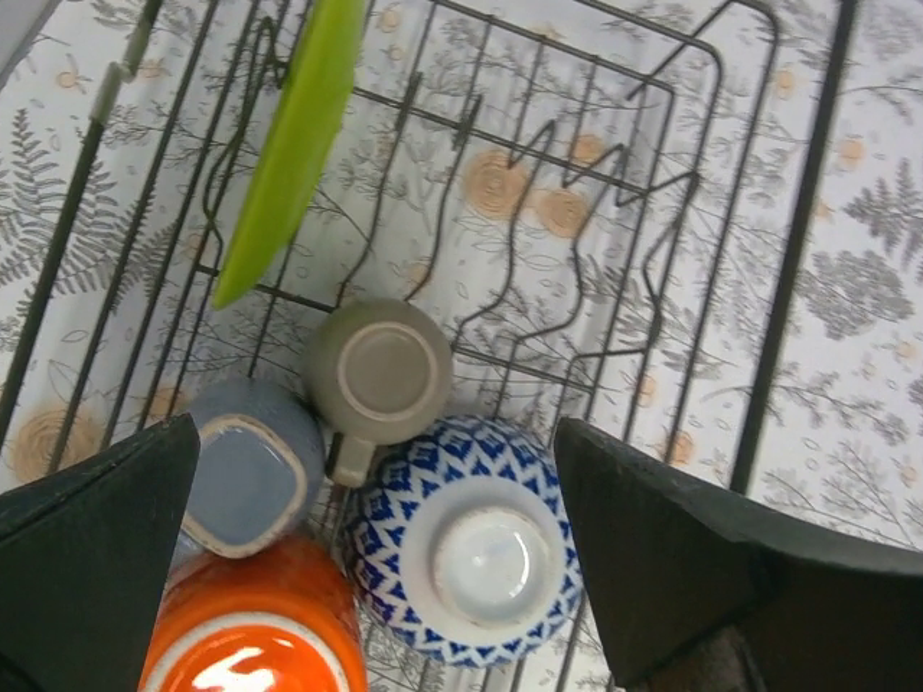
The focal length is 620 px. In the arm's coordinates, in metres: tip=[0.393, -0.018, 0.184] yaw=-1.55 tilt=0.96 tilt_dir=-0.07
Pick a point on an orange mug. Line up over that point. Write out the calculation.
Orange mug: pixel (255, 649)
Spot straight below the gripper: (340, 420)
Gap right in the image ≈ -0.030 m
Gap up in the image ≈ -0.074 m
Image right, in the arm's axes = (cos(yaw), sin(yaw)) = (cos(-1.55), sin(-1.55)) = (0.021, -1.000)
Image up, in the arm's axes = (-sin(yaw), cos(yaw)) = (1.000, 0.021)
Move = gap right * image right + gap up * image up = -0.030 * (0.021, -1.000) + (-0.074) * (1.000, 0.021) = (-0.075, 0.028) m
New position = tip + move = (0.393, -0.018) + (-0.075, 0.028) = (0.318, 0.010) m
Length of the move = sqrt((-0.075)^2 + 0.028^2) = 0.080 m
Already lined up (within 0.02 m)? 0.080 >= 0.02, so no
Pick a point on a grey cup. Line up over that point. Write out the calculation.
Grey cup: pixel (248, 469)
Spot straight below the gripper: (340, 420)
Gap right in the image ≈ -0.032 m
Gap up in the image ≈ -0.015 m
Image right, in the arm's axes = (cos(yaw), sin(yaw)) = (cos(-1.55), sin(-1.55)) = (0.021, -1.000)
Image up, in the arm's axes = (-sin(yaw), cos(yaw)) = (1.000, 0.021)
Move = gap right * image right + gap up * image up = -0.032 * (0.021, -1.000) + (-0.015) * (1.000, 0.021) = (-0.016, 0.032) m
New position = tip + move = (0.393, -0.018) + (-0.016, 0.032) = (0.377, 0.014) m
Length of the move = sqrt((-0.016)^2 + 0.032^2) = 0.036 m
Already lined up (within 0.02 m)? 0.036 >= 0.02, so no
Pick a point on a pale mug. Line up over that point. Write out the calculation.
Pale mug: pixel (380, 371)
Spot straight below the gripper: (340, 420)
Gap right in the image ≈ 0.015 m
Gap up in the image ≈ 0.020 m
Image right, in the arm's axes = (cos(yaw), sin(yaw)) = (cos(-1.55), sin(-1.55)) = (0.021, -1.000)
Image up, in the arm's axes = (-sin(yaw), cos(yaw)) = (1.000, 0.021)
Move = gap right * image right + gap up * image up = 0.015 * (0.021, -1.000) + 0.020 * (1.000, 0.021) = (0.020, -0.015) m
New position = tip + move = (0.393, -0.018) + (0.020, -0.015) = (0.413, -0.033) m
Length of the move = sqrt(0.020^2 + (-0.015)^2) = 0.025 m
Already lined up (within 0.02 m)? 0.025 >= 0.02, so no
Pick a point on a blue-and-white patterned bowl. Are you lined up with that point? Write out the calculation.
Blue-and-white patterned bowl: pixel (469, 542)
Spot straight below the gripper: (340, 420)
Gap right in the image ≈ 0.051 m
Gap up in the image ≈ -0.048 m
Image right, in the arm's axes = (cos(yaw), sin(yaw)) = (cos(-1.55), sin(-1.55)) = (0.021, -1.000)
Image up, in the arm's axes = (-sin(yaw), cos(yaw)) = (1.000, 0.021)
Move = gap right * image right + gap up * image up = 0.051 * (0.021, -1.000) + (-0.048) * (1.000, 0.021) = (-0.047, -0.052) m
New position = tip + move = (0.393, -0.018) + (-0.047, -0.052) = (0.346, -0.070) m
Length of the move = sqrt((-0.047)^2 + (-0.052)^2) = 0.070 m
Lined up (within 0.02 m)? 0.070 >= 0.02, so no
